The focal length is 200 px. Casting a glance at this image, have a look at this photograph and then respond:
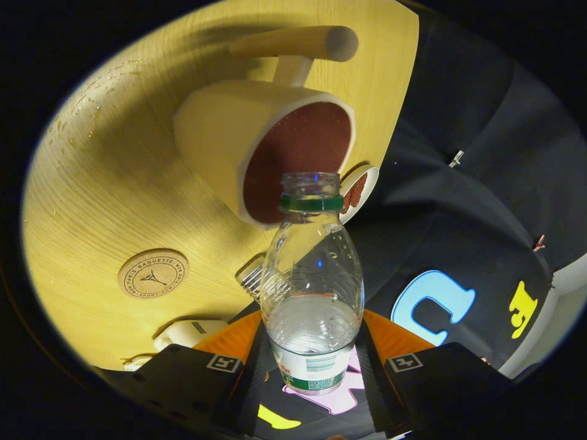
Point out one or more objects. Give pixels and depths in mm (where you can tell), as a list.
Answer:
- round cork coaster (153, 274): 231 mm
- wooden table (96, 183)
- cream cup (224, 131)

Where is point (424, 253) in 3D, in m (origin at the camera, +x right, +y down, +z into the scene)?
(0.467, 0.135, 0.602)

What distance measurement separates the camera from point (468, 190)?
2.200 ft

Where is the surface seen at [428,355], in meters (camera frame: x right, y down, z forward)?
(0.059, 0.071, 0.054)

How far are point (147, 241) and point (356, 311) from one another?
248 millimetres

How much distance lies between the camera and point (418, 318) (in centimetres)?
48.6

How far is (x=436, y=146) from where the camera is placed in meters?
0.71

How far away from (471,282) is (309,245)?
836 millimetres

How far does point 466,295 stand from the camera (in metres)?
0.49

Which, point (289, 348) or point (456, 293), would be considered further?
point (456, 293)

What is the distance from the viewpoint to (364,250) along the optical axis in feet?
2.08

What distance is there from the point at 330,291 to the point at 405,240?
0.67 metres

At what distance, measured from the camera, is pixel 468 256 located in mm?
562

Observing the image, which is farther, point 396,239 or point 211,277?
point 396,239

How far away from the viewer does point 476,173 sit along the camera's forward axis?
613 millimetres

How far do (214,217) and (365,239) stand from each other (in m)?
0.53

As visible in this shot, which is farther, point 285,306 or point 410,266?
point 410,266

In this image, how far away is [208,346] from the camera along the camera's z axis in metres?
0.08
